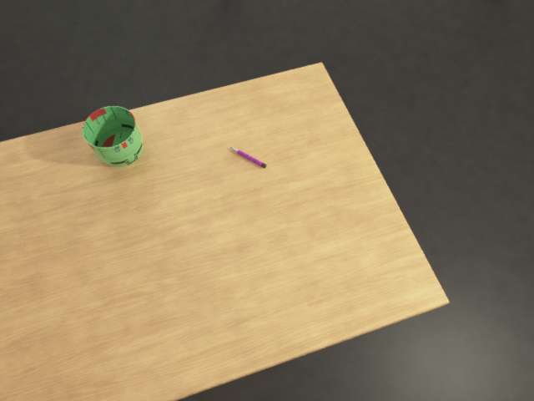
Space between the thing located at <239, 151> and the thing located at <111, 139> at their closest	0.180 m
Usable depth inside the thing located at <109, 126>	0.075 m
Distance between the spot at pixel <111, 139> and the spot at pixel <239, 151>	0.275 m
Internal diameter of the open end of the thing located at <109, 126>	0.098 m
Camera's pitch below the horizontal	63 deg
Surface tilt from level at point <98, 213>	0 deg
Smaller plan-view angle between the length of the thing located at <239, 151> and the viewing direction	57 deg
